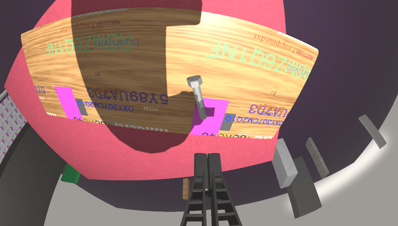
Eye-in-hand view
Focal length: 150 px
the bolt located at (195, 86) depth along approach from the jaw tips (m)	0.118
